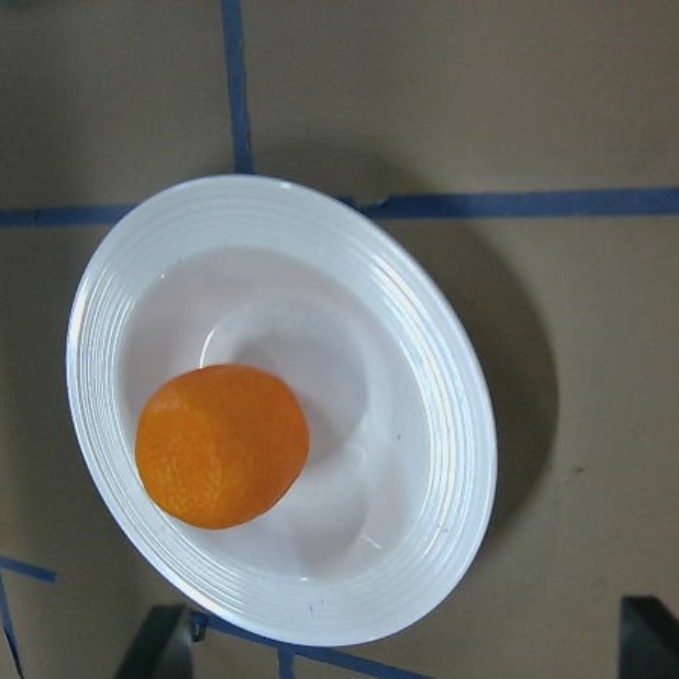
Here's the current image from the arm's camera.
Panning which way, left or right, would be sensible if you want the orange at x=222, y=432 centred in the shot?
left
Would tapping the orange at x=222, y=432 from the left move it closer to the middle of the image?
yes
